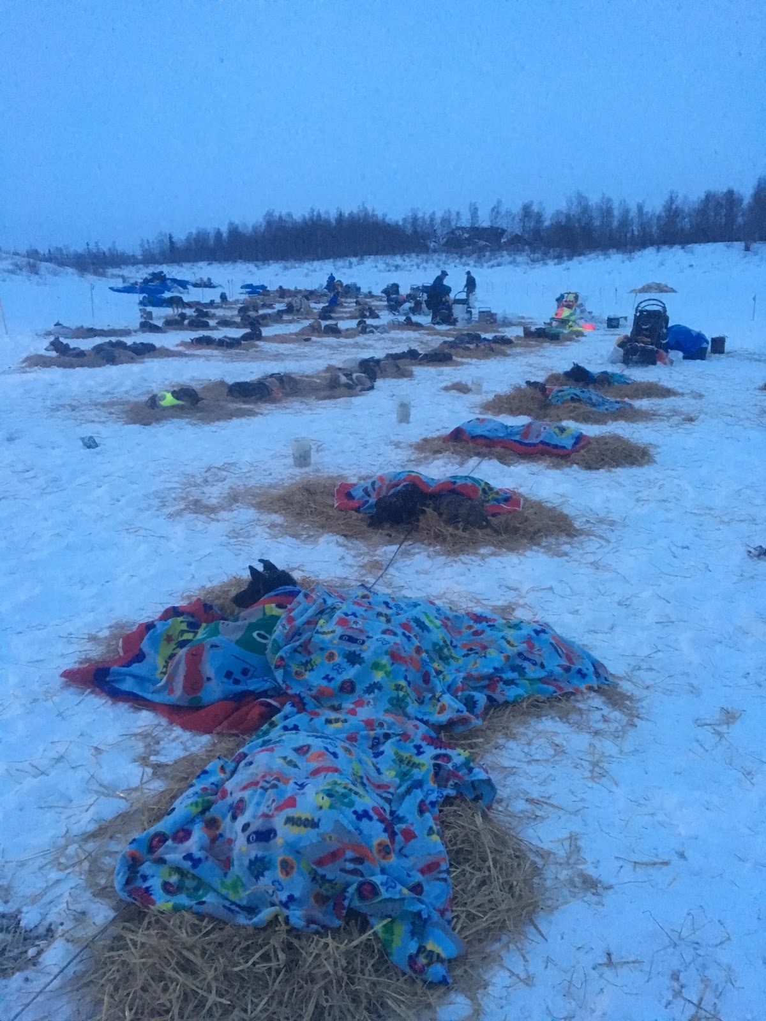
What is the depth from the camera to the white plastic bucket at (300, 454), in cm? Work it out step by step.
Opposite edges: (301, 437), (301, 468)
Physical size across the line of sight ≈ 32.2 cm
Size in pixels = 468 − 437 = 31 px
Focal length ≈ 730 px
Distance from the camera = focal length × physical size ÷ size in pixels = 730 × 32.2 ÷ 31 = 758.3 cm
